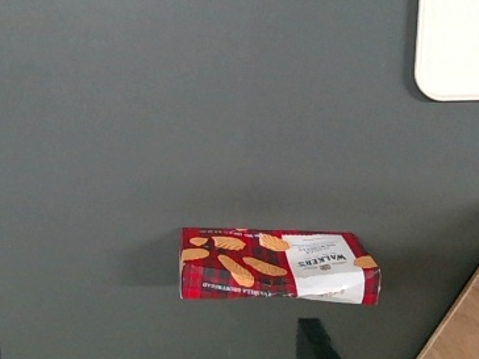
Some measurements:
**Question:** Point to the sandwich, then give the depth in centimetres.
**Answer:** I don't see the sandwich anywhere in the frame.

**Question:** Would the hand remain short of the red cookie box located at (279,266) following a 50cm forward move along its axis? Return a boolean.
**Answer:** false

